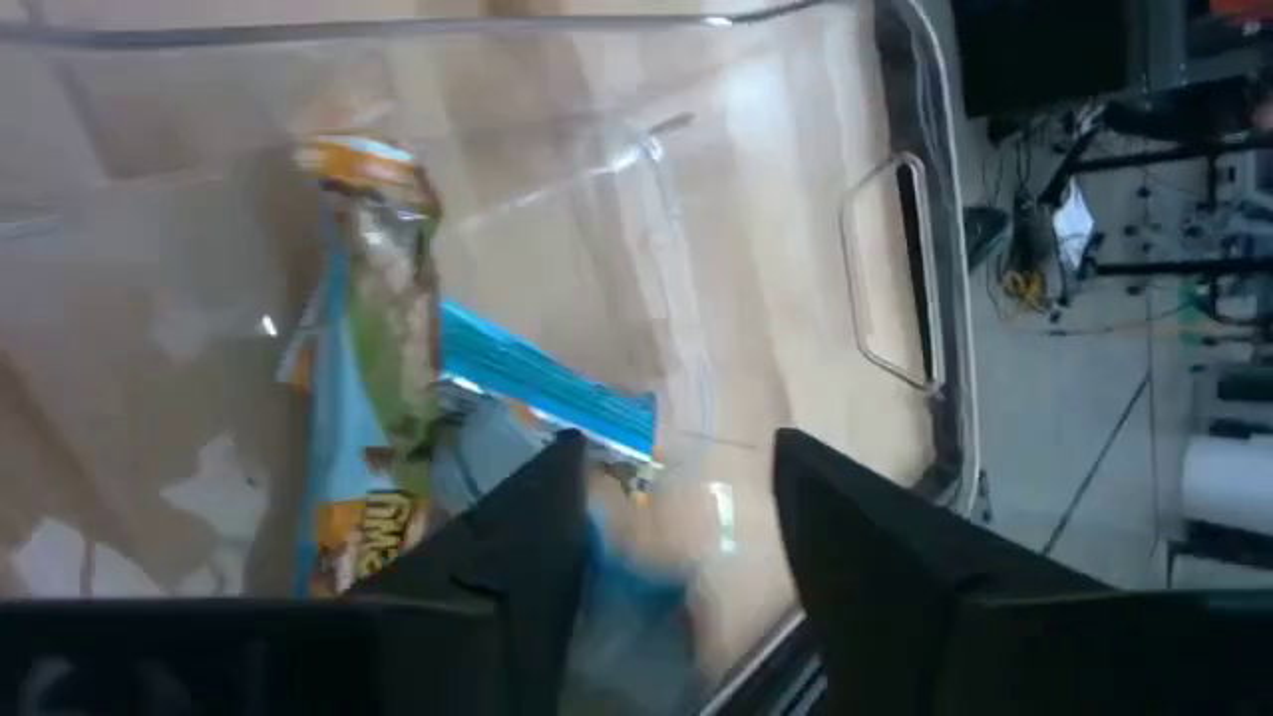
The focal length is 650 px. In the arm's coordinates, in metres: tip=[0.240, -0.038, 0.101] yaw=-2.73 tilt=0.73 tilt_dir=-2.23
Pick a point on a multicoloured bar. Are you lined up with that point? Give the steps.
Multicoloured bar: at (368, 378)
Spot straight below the gripper: (468, 410)
Offset right in the picture ≈ -0.028 m
Offset up in the picture ≈ 0.010 m
Picture right, in the arm's axes = (cos(yaw), sin(yaw)) = (cos(-2.73), sin(-2.73)) = (-0.916, -0.400)
Picture up, in the arm's axes = (-sin(yaw), cos(yaw)) = (0.400, -0.916)
Move = offset right × picture right + offset up × picture up = -0.028 × (-0.916, -0.400) + 0.010 × (0.400, -0.916) = (0.030, 0.002) m
Target = tip + move = (0.240, -0.038) + (0.030, 0.002) = (0.270, -0.036) m
Distance to move = √(0.030² + 0.002²) = 0.030 m
Lined up (within 0.02 m)? 0.030 ≥ 0.02, so no
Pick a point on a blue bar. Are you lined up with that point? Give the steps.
Blue bar: at (547, 398)
Spot straight below the gripper: (468, 410)
Offset right in the picture ≈ 0.027 m
Offset up in the picture ≈ 0.001 m
Picture right, in the arm's axes = (cos(yaw), sin(yaw)) = (cos(-2.73), sin(-2.73)) = (-0.916, -0.400)
Picture up, in the arm's axes = (-sin(yaw), cos(yaw)) = (0.400, -0.916)
Move = offset right × picture right + offset up × picture up = 0.027 × (-0.916, -0.400) + 0.001 × (0.400, -0.916) = (-0.024, -0.012) m
Target = tip + move = (0.240, -0.038) + (-0.024, -0.012) = (0.216, -0.050) m
Distance to move = √((-0.024)² + (-0.012)²) = 0.027 m
Lined up (within 0.02 m)? 0.027 ≥ 0.02, so no
